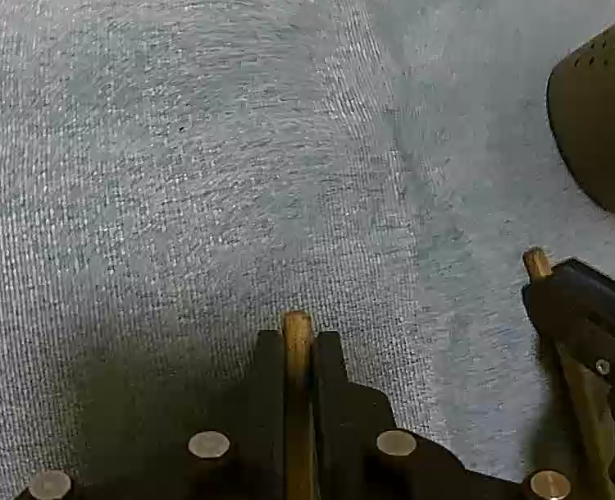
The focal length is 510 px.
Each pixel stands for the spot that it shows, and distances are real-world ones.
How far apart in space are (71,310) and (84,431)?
3.0 centimetres

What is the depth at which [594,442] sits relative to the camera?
0.147m

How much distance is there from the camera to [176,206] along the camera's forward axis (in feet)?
0.416

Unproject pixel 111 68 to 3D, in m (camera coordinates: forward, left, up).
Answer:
(0.127, 0.055, 0.050)

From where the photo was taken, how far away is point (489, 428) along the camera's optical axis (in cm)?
14.5

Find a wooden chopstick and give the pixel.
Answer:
(301, 491)

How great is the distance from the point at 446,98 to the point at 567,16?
0.358 feet

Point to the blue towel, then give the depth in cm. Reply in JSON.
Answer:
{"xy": [92, 64], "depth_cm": 12.5}

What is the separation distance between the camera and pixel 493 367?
0.150 metres

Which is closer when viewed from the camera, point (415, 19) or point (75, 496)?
point (75, 496)

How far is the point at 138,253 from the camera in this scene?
0.398 ft

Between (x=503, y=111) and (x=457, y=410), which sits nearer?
(x=457, y=410)

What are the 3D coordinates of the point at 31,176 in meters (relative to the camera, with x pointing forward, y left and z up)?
(0.115, 0.071, 0.018)

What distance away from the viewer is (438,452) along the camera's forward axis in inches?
3.09

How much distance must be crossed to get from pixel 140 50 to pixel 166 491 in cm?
11.6

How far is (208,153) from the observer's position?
0.132 m

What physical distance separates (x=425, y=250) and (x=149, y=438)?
9.4cm

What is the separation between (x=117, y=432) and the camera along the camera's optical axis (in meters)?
0.111

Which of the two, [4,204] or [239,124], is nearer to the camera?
[4,204]
